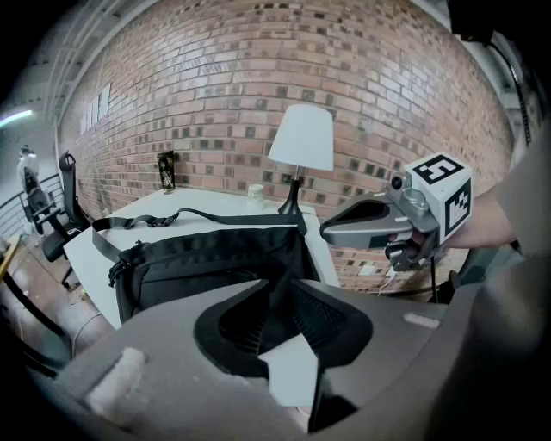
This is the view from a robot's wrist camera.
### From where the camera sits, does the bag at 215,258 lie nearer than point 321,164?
Yes.

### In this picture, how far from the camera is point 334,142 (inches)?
18.0 in.

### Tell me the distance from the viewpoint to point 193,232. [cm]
31.4 cm.

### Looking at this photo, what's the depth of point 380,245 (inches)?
4.8 in.

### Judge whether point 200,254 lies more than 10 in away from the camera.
No.

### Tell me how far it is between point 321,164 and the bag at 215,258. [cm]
34.3 cm.

